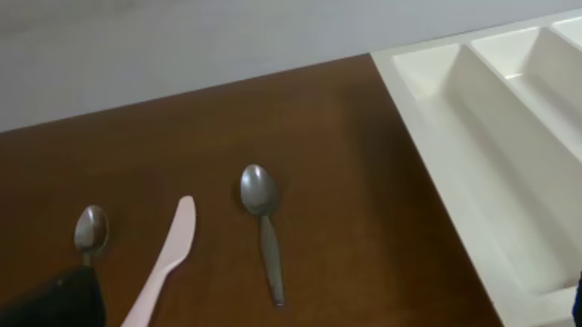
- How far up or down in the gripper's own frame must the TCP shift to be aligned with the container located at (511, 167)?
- 14.0 centimeters down.
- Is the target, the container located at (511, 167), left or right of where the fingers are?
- Right.
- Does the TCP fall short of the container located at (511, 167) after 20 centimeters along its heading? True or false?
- True.
